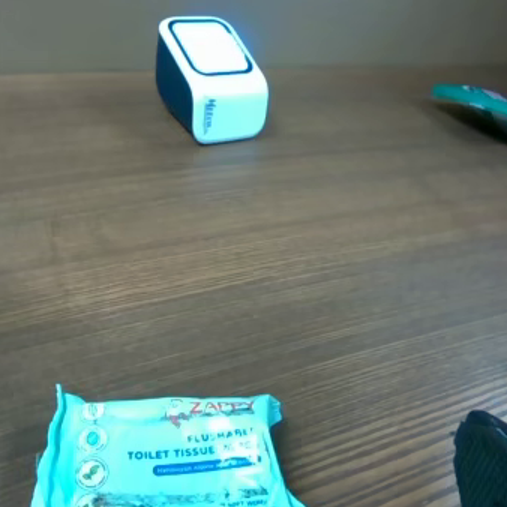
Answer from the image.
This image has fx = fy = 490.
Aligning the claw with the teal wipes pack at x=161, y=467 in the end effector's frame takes 0.020 m left and 0.105 m down.
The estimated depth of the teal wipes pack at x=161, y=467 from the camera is 0.219 m.
